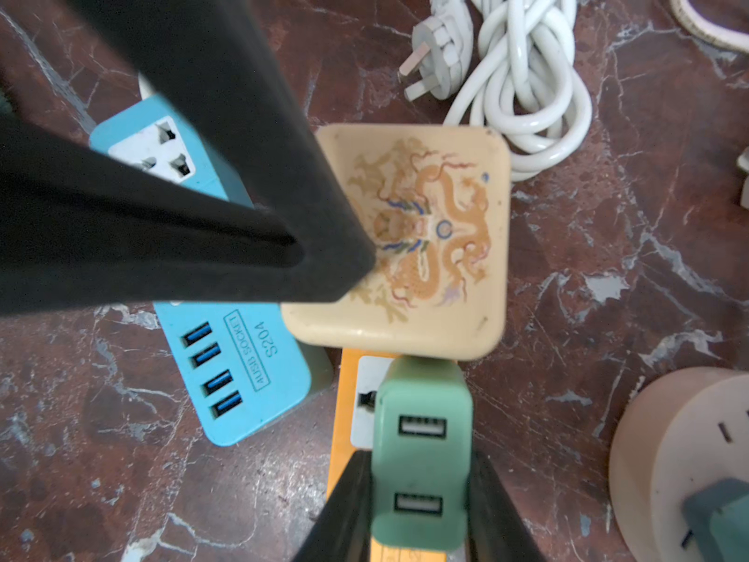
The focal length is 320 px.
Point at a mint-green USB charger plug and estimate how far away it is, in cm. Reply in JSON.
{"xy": [424, 401], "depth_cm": 8.1}
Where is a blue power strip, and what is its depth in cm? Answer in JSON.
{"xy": [249, 371], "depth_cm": 13.4}
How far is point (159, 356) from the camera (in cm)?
16.6
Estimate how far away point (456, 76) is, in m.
0.163
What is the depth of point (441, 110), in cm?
18.4
